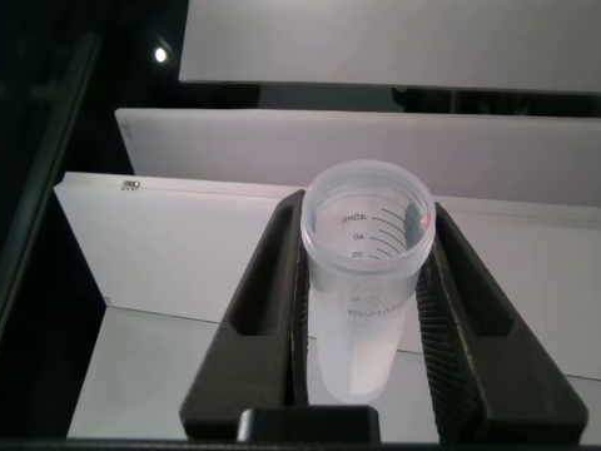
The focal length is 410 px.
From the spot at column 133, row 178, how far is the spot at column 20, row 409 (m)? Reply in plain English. Measured point to point, the spot at column 133, row 178 and the spot at column 20, row 409 are 2.67 meters apart.
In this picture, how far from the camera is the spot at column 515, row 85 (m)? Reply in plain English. In camera coordinates, the spot at column 515, row 85 has a depth of 1.29 meters.
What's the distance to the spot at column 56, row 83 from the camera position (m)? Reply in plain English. The spot at column 56, row 83 sits 2.61 meters from the camera.
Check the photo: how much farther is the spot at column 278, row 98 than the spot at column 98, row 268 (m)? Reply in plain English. Relative to the spot at column 98, row 268, the spot at column 278, row 98 is further back by 0.28 meters.
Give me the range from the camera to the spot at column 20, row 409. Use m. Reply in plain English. Seen from the camera, the spot at column 20, row 409 lies at a depth of 2.82 meters.
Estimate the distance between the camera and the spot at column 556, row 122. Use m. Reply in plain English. The spot at column 556, row 122 has a depth from the camera of 0.90 meters.
